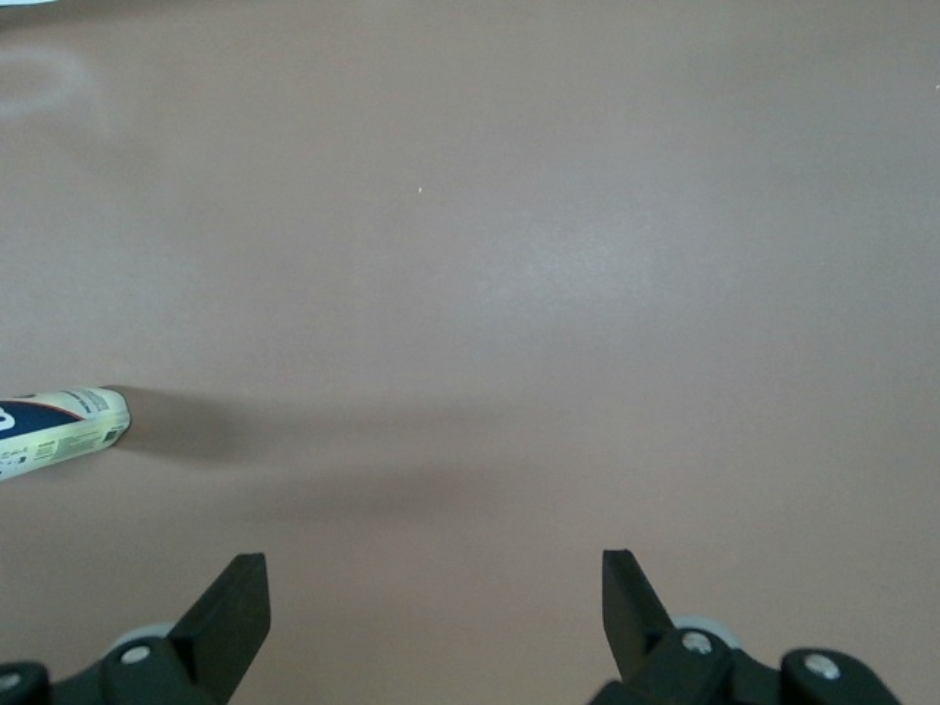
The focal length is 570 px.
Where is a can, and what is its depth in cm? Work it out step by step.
Position in the image: (53, 426)
Endpoints: (57, 392), (66, 459)
Size in the image = √((66 - 57)² + (459 - 392)²) = 68 px
Actual size ≈ 6.8 cm
Depth = focal length · actual size / size in the image = 570 · 6.8 / 68 = 57.0 cm
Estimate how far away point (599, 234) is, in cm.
63.2
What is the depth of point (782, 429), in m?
0.637
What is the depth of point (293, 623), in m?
0.667
